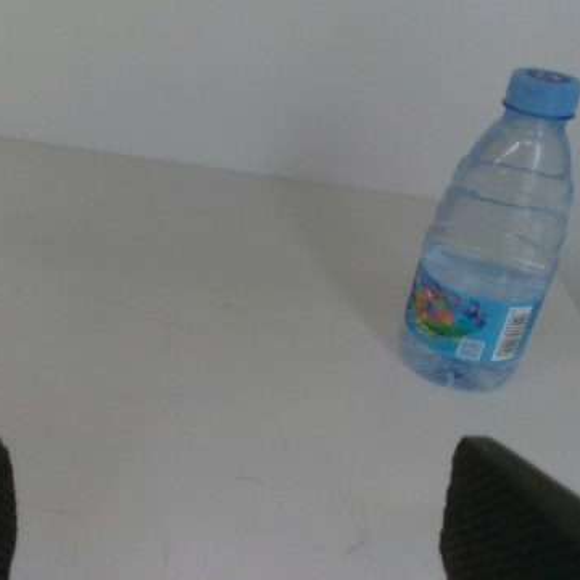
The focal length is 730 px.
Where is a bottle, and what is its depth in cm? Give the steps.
Location: (488, 263)
Endpoints: (453, 388), (541, 69)
Span in the image = sqrt((541 - 453)^2 + (388 - 69)^2) = 331 px
True span ≈ 16.7 cm
Distance = focal length * true span / span in the image = 730 * 16.7 / 331 = 36.8 cm
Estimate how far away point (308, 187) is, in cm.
63.1
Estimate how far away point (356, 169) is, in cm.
62.6
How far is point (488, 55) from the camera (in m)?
0.56
